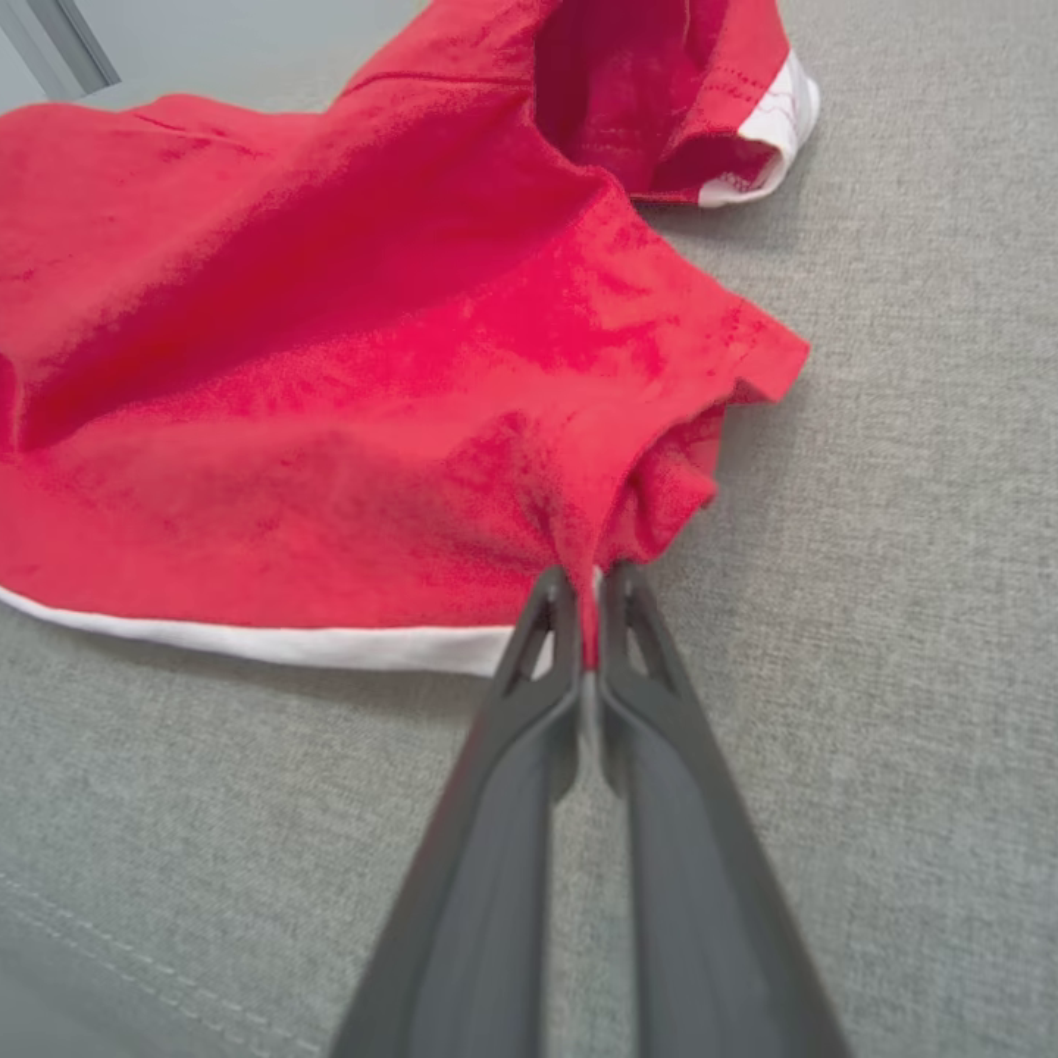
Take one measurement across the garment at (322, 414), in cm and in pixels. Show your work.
Actual size: about 13.0 cm
Edges: (322, 113), (322, 663)
Size in the image = 663 - 113 = 550 px
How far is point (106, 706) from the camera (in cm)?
18.0
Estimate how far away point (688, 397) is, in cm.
14.9
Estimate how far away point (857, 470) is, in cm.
15.7
